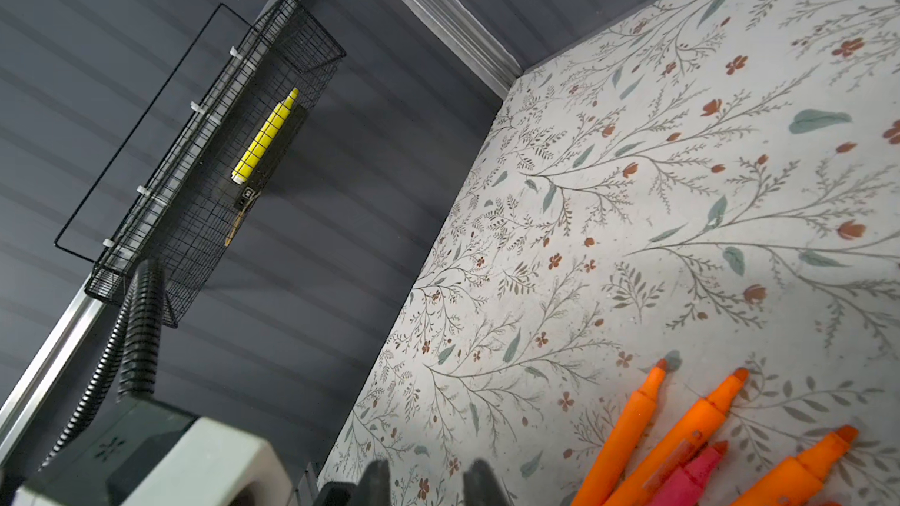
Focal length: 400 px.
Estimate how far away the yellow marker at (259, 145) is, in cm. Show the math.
Physical size ≈ 12.3 cm
Edges: (235, 181), (297, 89)
Apparent size = √((297 - 235)² + (181 - 89)²) = 111 px
Distance = focal length × physical size / apparent size = 400 × 12.3 / 111 = 44.3 cm
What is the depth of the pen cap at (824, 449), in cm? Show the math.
Physical size ≈ 2.5 cm
Edges: (808, 470), (843, 426)
Apparent size = √((843 - 808)² + (470 - 426)²) = 56 px
Distance = focal length × physical size / apparent size = 400 × 2.5 / 56 = 17.9 cm
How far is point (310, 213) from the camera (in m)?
0.623
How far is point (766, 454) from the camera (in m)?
0.200
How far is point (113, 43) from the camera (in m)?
0.506
